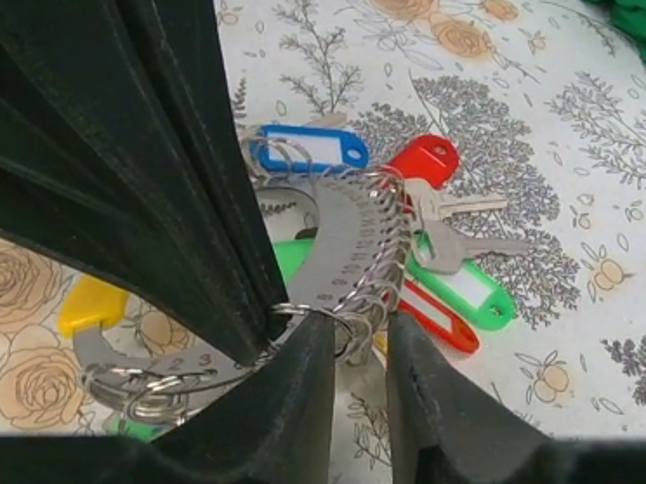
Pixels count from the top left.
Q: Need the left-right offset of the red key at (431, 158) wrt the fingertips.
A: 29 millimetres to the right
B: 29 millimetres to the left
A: A: 29 millimetres to the right
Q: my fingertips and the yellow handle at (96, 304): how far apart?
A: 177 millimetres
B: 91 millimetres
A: B: 91 millimetres
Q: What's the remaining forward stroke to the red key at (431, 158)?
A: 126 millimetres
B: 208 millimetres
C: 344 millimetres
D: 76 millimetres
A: A: 126 millimetres
